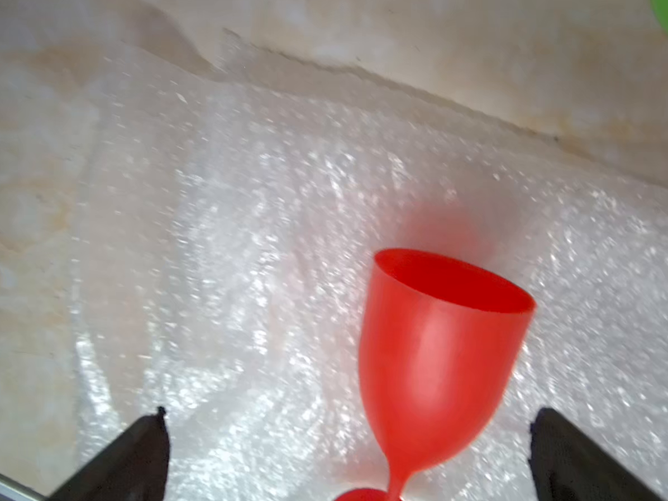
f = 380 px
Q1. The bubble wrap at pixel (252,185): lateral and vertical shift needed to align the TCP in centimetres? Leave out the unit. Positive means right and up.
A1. -6.1, 0.4

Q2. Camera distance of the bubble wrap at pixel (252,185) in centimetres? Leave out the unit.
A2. 24.5

